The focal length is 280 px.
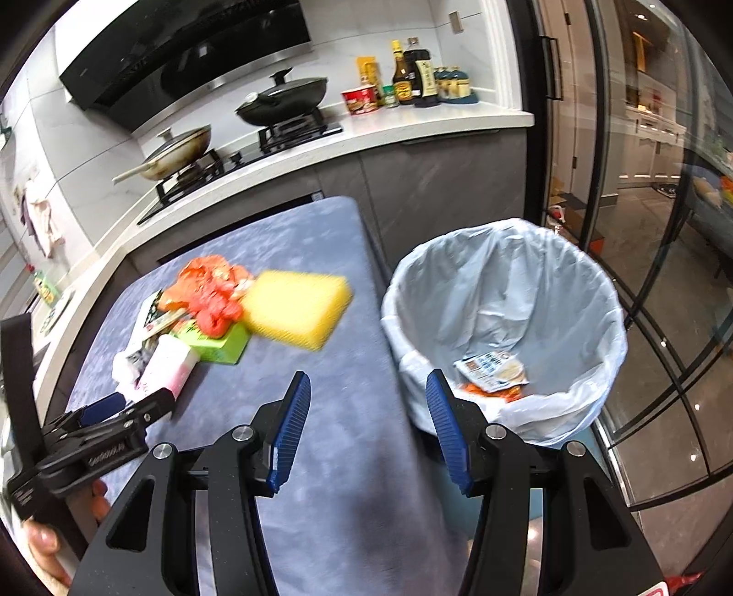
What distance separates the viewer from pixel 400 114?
714mm

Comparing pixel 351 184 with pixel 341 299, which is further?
pixel 351 184

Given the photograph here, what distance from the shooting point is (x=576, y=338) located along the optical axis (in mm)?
273

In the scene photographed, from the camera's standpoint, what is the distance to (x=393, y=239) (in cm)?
83.7

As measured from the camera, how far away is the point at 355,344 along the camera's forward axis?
0.848ft

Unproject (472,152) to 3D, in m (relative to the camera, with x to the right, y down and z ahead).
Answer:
(0.287, -0.430, 0.662)

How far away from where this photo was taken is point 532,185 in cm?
75.4

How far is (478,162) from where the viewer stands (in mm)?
684

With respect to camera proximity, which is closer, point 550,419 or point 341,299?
point 550,419

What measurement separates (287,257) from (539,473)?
38.6 centimetres

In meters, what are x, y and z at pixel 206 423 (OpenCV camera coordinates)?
(-0.158, 0.113, 0.230)

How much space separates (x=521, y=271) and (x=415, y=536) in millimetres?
329

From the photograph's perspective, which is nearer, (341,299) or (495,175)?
(341,299)

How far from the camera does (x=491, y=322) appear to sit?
1.390ft

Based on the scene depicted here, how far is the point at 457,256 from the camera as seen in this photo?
345mm

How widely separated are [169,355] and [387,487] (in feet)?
0.793

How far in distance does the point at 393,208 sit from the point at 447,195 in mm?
165

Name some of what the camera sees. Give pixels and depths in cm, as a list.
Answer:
- printed wrapper (493,369): 41.3 cm
- white counter (412,129): 59.3 cm
- pale blue liner (504,312): 39.2 cm
